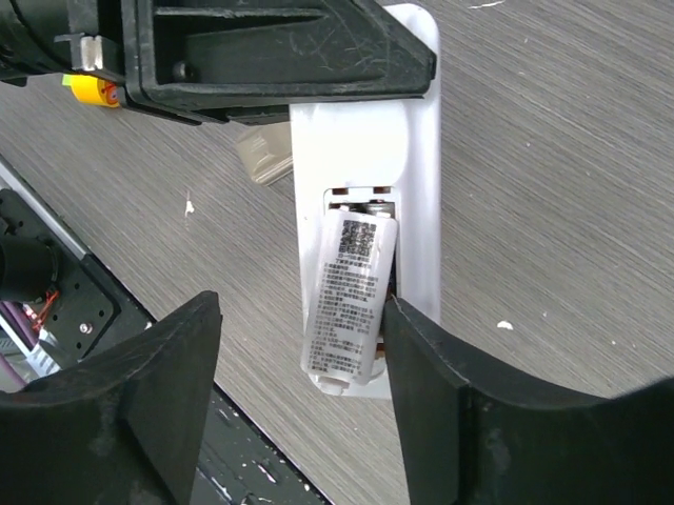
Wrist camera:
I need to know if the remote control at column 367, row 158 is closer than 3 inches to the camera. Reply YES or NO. NO.
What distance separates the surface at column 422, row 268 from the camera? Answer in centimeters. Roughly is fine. 15
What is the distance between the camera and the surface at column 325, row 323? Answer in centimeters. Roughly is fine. 15
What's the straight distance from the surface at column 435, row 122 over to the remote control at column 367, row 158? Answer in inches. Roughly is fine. 1
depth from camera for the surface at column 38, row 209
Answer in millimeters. 450
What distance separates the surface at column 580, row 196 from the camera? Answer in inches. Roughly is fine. 13
